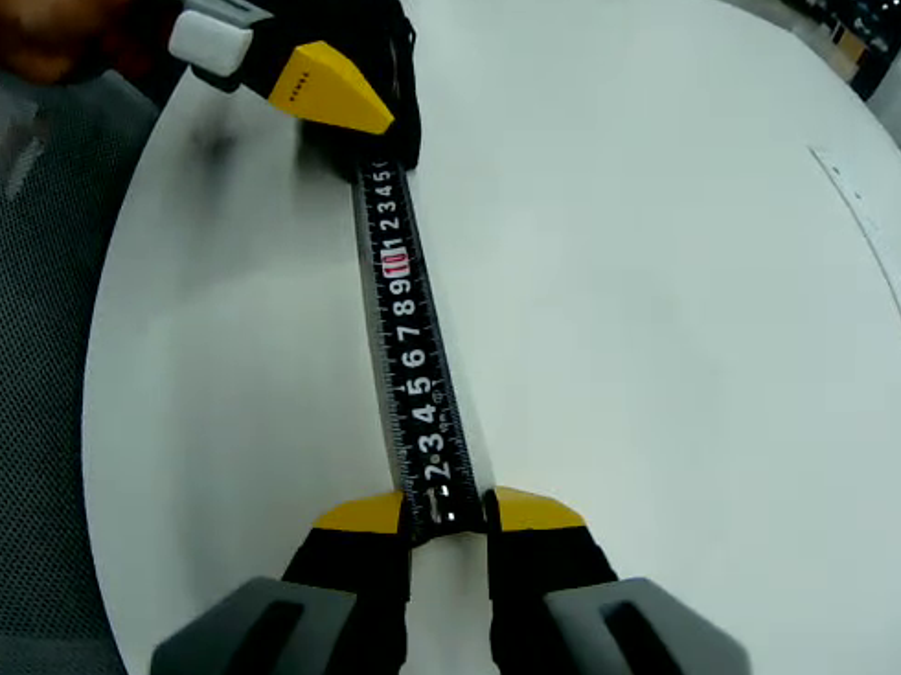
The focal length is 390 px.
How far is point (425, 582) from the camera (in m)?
0.112
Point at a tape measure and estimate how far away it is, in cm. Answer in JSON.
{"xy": [427, 436], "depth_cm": 12.1}
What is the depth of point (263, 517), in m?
0.120
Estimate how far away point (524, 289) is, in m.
0.162
